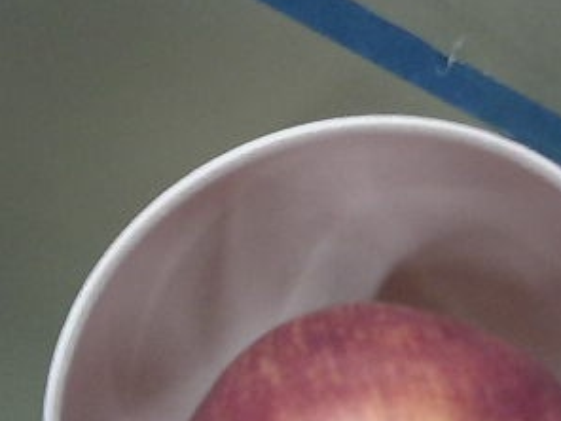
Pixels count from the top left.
What's the depth to the surface at (52, 245)? Answer in centimetres. Reply in plain English.
The scene depth at the surface at (52, 245) is 20.5 cm.

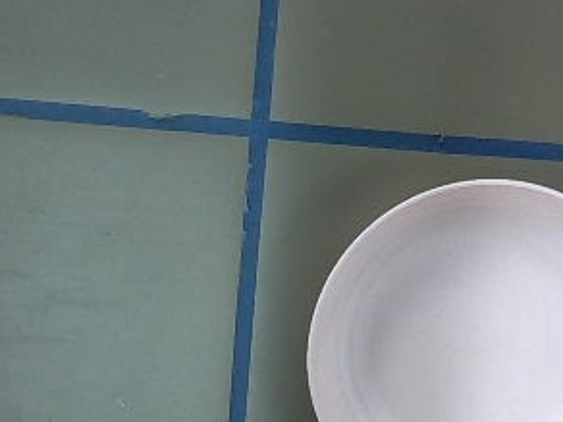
What's the depth to the surface at (184, 401)? Answer in centimetres. Reply in plain English.
The scene depth at the surface at (184, 401) is 51.5 cm.

